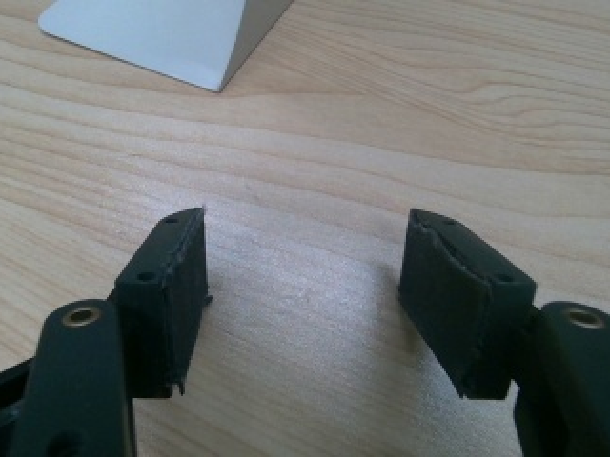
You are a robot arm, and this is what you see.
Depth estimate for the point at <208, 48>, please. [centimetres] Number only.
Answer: 15
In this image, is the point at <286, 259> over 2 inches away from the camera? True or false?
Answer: true
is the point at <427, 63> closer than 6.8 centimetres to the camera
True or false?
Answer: false
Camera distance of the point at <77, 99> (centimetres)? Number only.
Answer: 14
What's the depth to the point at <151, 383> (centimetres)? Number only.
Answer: 7
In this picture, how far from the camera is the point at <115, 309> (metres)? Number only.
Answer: 0.06
